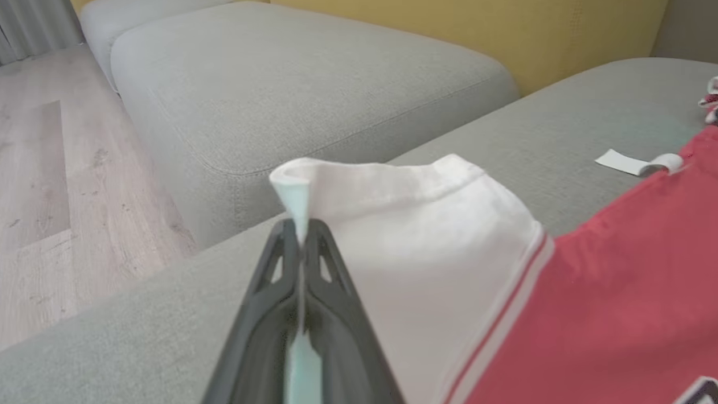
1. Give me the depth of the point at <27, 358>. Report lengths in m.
0.24 m
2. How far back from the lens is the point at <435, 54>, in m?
0.69 m
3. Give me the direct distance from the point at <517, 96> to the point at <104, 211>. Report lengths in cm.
101 cm
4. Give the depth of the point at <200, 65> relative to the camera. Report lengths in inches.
29 in
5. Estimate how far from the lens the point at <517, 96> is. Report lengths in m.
0.72 m
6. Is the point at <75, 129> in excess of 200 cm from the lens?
no
